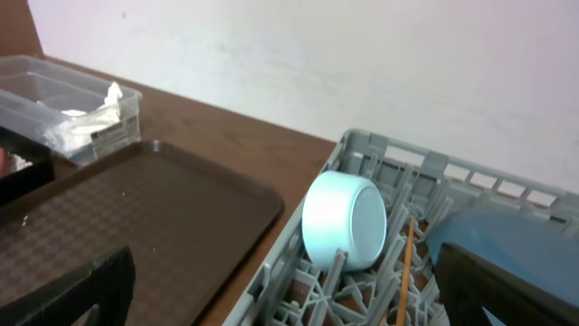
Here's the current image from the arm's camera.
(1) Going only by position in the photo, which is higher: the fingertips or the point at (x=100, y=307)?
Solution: the fingertips
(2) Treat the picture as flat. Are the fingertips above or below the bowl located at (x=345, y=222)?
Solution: below
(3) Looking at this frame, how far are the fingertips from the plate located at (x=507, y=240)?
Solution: about 29.9 cm
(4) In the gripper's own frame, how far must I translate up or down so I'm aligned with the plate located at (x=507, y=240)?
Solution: 12.2 cm down
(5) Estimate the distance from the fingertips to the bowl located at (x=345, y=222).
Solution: about 20.8 cm
